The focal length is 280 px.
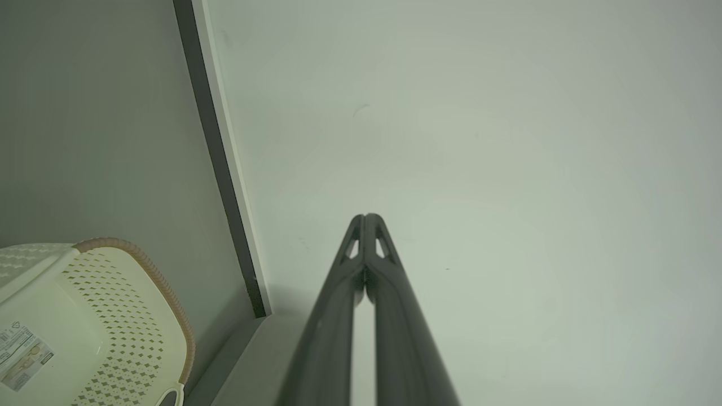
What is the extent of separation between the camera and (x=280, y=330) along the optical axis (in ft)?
2.25

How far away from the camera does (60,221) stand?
1.193 ft

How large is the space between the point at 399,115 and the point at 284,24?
0.27 metres

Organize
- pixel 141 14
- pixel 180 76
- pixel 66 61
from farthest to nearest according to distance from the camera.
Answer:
pixel 180 76 → pixel 141 14 → pixel 66 61

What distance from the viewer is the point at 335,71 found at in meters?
0.50

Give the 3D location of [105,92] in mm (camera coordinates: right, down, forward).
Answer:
(-404, -194, 411)

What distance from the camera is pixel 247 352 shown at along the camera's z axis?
641 mm

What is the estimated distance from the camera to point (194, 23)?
50.0 centimetres

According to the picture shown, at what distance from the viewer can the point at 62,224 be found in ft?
1.20

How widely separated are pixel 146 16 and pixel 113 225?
373mm

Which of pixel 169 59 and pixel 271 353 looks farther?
pixel 271 353

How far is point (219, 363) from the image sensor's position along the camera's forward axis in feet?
2.05

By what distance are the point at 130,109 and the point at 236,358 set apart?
1.825 feet

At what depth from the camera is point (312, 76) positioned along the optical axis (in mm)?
520

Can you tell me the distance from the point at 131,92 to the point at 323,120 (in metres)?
0.33

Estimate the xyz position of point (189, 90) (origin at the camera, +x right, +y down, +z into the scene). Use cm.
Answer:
(-36.8, -26.6, 57.4)

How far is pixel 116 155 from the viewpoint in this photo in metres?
0.44

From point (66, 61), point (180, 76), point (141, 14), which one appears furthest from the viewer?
point (180, 76)

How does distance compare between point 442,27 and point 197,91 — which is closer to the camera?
point 442,27

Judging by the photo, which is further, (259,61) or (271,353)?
(271,353)

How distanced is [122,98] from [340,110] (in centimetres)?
37.0

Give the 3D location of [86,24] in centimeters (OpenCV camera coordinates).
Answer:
(-40.2, -27.9, 36.9)

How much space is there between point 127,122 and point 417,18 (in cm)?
51.6
